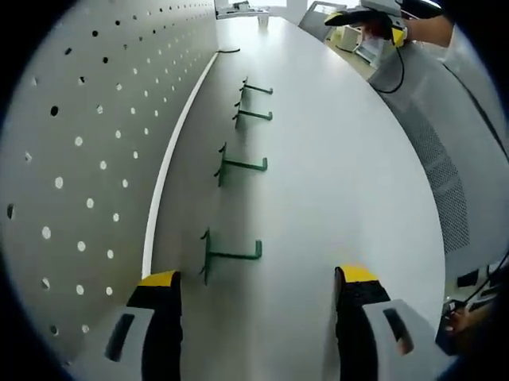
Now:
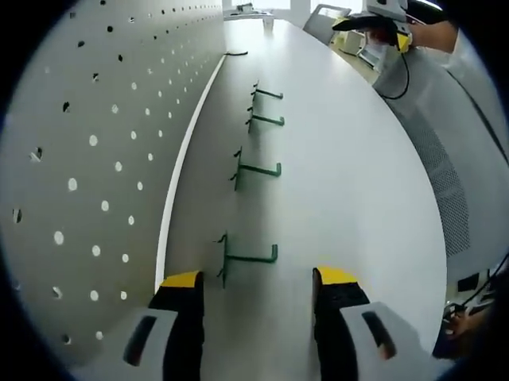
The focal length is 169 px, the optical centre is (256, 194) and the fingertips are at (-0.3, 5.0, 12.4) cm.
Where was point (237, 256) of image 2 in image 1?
[219, 253]
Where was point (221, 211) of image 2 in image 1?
[205, 207]
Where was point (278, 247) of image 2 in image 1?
[263, 243]
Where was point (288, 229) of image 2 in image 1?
[274, 225]
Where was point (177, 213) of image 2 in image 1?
[164, 211]
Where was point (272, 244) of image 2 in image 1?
[256, 240]
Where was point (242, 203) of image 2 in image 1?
[225, 199]
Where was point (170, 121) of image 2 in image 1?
[157, 119]
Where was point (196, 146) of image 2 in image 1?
[184, 144]
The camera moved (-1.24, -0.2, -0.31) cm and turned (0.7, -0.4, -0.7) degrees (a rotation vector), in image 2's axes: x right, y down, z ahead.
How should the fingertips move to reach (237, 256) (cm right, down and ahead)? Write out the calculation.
Same point in image 1: (219, 253)
Lens distortion: small
Without the rotation = (219, 253) rotated by (-0.7, 0.4, 0.7) degrees = (219, 255)
Disparity in x = 219 − 237 = -18 px
Pixels from centre = 219 − 256 = -37 px
Depth = (focal length × move right − pixels from centre × move ahead) / disparity = (169 × (-1.24) − (-37) × (-0.31)) / (-18) = (-209.56 − 11.47) / (-18) = -221.03 / (-18) = 12.3 cm
Right of the camera ≈ -1.5 cm
Down from the camera ≈ 4.8 cm
Offset = (right, down, depth) − fingertips = (-1.5, 4.8, 12.3) − (-0.3, 5.0, 12.4) = (-1.2, -0.2, -0.1) cm
Between the fingers? yes
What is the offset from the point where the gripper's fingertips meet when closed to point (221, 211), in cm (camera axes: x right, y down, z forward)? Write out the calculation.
Same point in image 1: (205, 207)
Lens distortion: too large to triangulate
Estimated depth ≈ 14.4 cm
Right of the camera = (x − centre x) × depth / focal length = (221 − 256) × 14.4 / 169 = -3.0 cm
Down from the camera = (y − centre y) × depth / focal length = (211 − 194) × 14.4 / 169 = 1.4 cm
Offset = (right, down, depth) − fingertips = (-3.0, 1.4, 14.4) − (-0.3, 5.0, 12.4) = (-2.7, -3.6, 2.0) cm
Between the fingers? no
